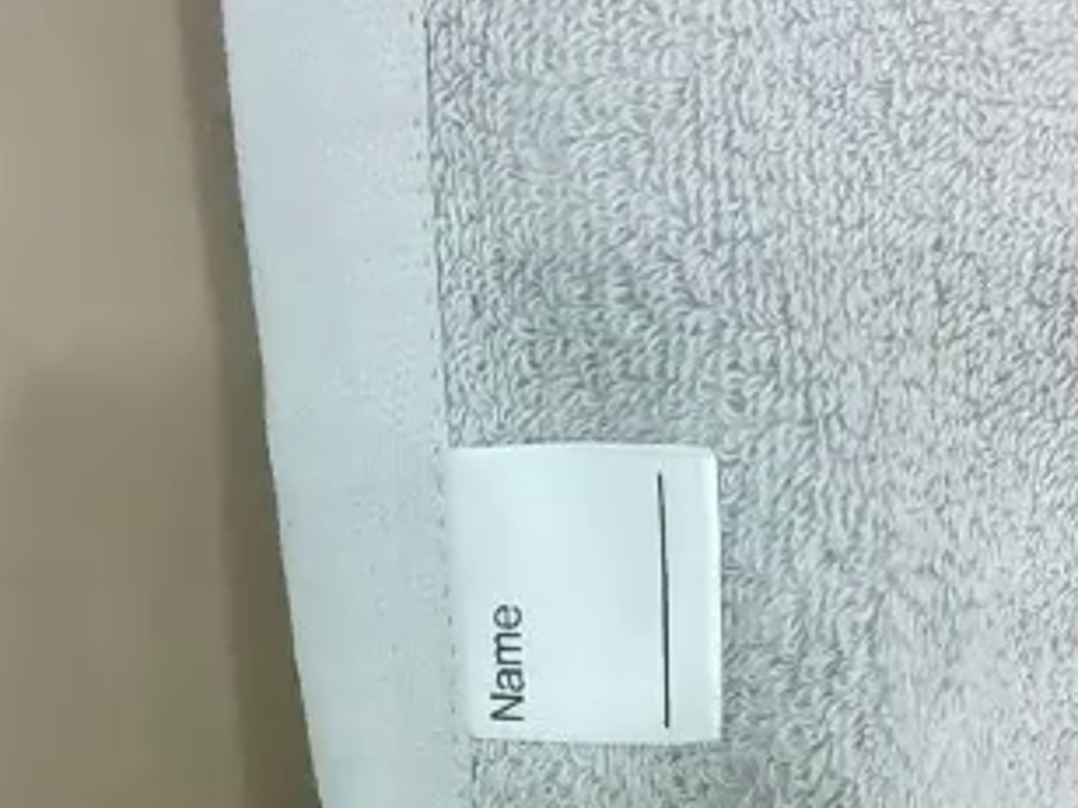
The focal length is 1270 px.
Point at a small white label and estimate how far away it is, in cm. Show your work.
Location: (579, 543)
Edges: (584, 445), (584, 739)
Size in the image = 739 - 445 = 294 px
Physical size: about 3.1 cm
Distance = focal length * physical size / size in the image = 1270 * 3.1 / 294 = 13.4 cm
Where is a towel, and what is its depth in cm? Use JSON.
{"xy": [908, 75], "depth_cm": 11.2}
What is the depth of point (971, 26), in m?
0.111
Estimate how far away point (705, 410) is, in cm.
12.2
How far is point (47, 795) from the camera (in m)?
0.136
